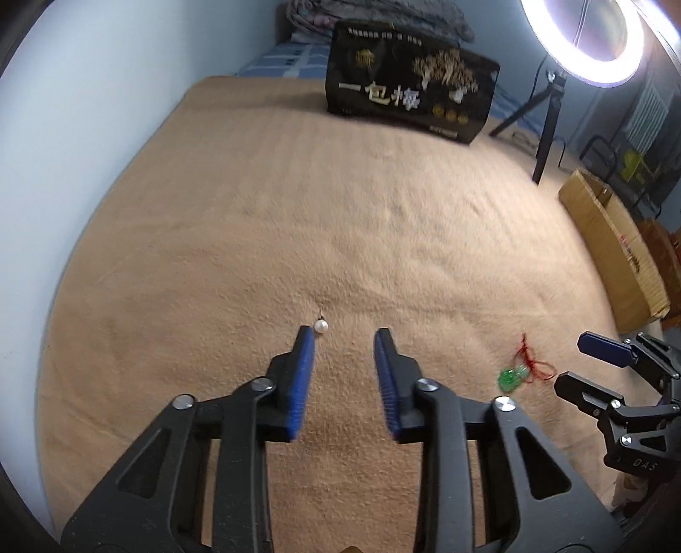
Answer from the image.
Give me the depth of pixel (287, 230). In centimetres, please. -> 20.3 cm.
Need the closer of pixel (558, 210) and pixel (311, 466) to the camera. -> Pixel (311, 466).
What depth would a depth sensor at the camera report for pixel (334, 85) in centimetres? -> 29.2 cm.
